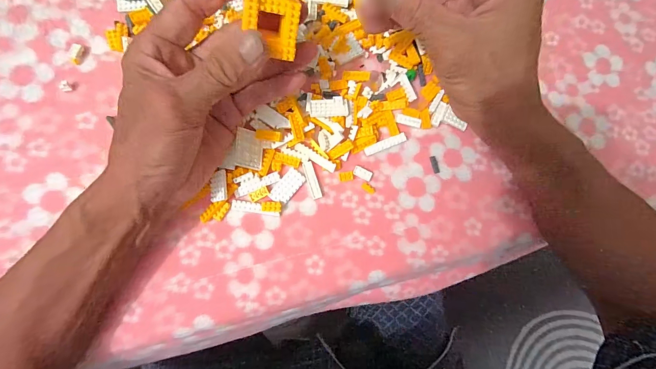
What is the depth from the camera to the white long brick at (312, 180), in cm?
27.7
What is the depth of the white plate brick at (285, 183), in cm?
27.1
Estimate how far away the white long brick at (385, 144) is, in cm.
28.8
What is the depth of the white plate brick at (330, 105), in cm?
27.3
